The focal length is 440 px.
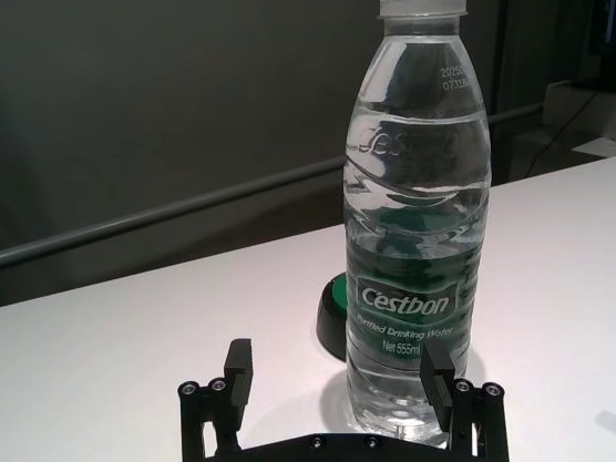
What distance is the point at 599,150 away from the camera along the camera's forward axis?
916 mm

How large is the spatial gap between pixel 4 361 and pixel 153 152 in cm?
51.4

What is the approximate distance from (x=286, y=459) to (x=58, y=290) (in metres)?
0.823

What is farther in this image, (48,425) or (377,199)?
(48,425)

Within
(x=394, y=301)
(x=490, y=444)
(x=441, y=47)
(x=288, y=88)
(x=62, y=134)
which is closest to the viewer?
(x=490, y=444)

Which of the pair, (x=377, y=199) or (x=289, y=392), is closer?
(x=377, y=199)

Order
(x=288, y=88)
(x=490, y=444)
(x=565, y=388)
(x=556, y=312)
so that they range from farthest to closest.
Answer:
(x=288, y=88) → (x=556, y=312) → (x=565, y=388) → (x=490, y=444)

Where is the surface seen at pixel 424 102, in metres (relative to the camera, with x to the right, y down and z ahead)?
(0.041, -0.045, 0.152)

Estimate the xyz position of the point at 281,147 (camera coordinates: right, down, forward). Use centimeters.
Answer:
(-5.3, -17.2, 90.1)

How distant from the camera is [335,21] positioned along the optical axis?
855 mm

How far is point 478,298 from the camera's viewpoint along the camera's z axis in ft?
1.144

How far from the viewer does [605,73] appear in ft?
3.241

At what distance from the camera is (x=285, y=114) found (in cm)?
87.7

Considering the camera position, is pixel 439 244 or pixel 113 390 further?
pixel 113 390

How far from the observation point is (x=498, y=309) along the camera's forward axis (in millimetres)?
335

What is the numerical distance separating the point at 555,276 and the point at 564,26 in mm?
1056

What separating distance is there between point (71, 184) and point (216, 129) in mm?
268

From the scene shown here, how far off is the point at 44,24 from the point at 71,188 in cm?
25.2

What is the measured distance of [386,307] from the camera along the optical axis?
7.46 inches

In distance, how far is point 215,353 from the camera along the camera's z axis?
316mm

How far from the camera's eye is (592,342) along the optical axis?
0.959 ft

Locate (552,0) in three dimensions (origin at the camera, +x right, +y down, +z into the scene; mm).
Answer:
(619, -584, 1083)

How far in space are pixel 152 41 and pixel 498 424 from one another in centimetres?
75.8
